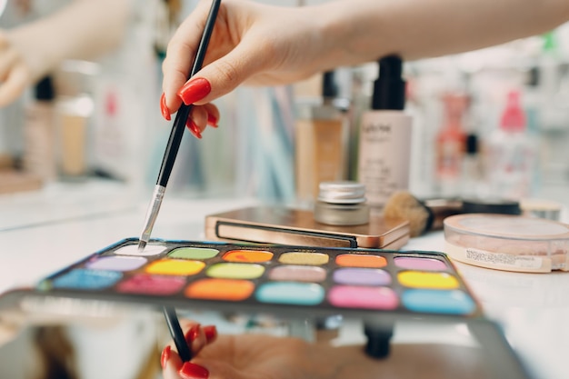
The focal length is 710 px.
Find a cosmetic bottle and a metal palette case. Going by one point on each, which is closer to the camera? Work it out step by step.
Cosmetic bottle: pixel (384, 137), depth ≈ 51.3 cm
Metal palette case: pixel (302, 228), depth ≈ 41.7 cm
Comparison: 41.7 < 51.3
Answer: metal palette case
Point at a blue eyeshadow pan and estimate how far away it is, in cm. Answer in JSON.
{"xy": [87, 279], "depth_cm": 32.4}
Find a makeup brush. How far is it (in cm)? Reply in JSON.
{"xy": [440, 209], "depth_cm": 49.6}
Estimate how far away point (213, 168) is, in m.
0.651
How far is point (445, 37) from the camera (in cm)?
50.7
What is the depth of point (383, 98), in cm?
51.8
